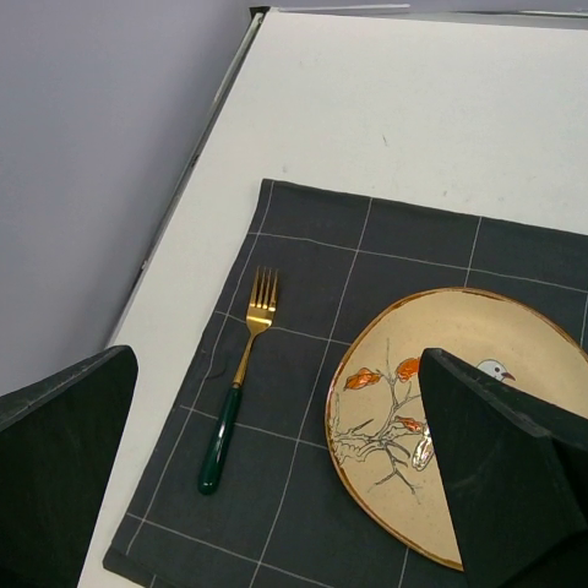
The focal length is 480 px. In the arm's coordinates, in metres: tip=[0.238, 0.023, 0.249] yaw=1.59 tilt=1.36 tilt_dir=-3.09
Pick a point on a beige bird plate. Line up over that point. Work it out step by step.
Beige bird plate: pixel (380, 444)
Where the gripper would land: (333, 462)
Error right in the image ≈ 0.034 m
Error up in the image ≈ 0.014 m
Image right, in the arm's axes = (cos(yaw), sin(yaw)) = (cos(1.59), sin(1.59)) = (-0.019, 1.000)
Image up, in the arm's axes = (-sin(yaw), cos(yaw)) = (-1.000, -0.019)
Move = error right × image right + error up × image up = 0.034 × (-0.019, 1.000) + 0.014 × (-1.000, -0.019) = (-0.015, 0.034) m
Target = tip + move = (0.238, 0.023) + (-0.015, 0.034) = (0.223, 0.057) m
Length of the move = √((-0.015)² + 0.034²) = 0.037 m
Lined up to begin with (within 0.02 m)? 0.037 ≥ 0.02, so no
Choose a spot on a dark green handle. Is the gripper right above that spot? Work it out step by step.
Dark green handle: pixel (211, 471)
Where the gripper would land: (333, 462)
Error right in the image ≈ -0.096 m
Error up in the image ≈ -0.001 m
Image right, in the arm's axes = (cos(yaw), sin(yaw)) = (cos(1.59), sin(1.59)) = (-0.019, 1.000)
Image up, in the arm's axes = (-sin(yaw), cos(yaw)) = (-1.000, -0.019)
Move = error right × image right + error up × image up = -0.096 × (-0.019, 1.000) + (-0.001) × (-1.000, -0.019) = (0.003, -0.096) m
Target = tip + move = (0.238, 0.023) + (0.003, -0.096) = (0.241, -0.073) m
Length of the move = √(0.003² + (-0.096)²) = 0.096 m
Lined up (within 0.02 m)? 0.096 ≥ 0.02, so no
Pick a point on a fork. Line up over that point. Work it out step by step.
Fork: pixel (260, 311)
Where the gripper would land: (333, 462)
Error right in the image ≈ -0.061 m
Error up in the image ≈ 0.131 m
Image right, in the arm's axes = (cos(yaw), sin(yaw)) = (cos(1.59), sin(1.59)) = (-0.019, 1.000)
Image up, in the arm's axes = (-sin(yaw), cos(yaw)) = (-1.000, -0.019)
Move = error right × image right + error up × image up = -0.061 × (-0.019, 1.000) + 0.131 × (-1.000, -0.019) = (-0.130, -0.063) m
Target = tip + move = (0.238, 0.023) + (-0.130, -0.063) = (0.108, -0.040) m
Length of the move = √((-0.130)² + (-0.063)²) = 0.144 m
Lined up to begin with (within 0.02 m)? 0.144 ≥ 0.02, so no
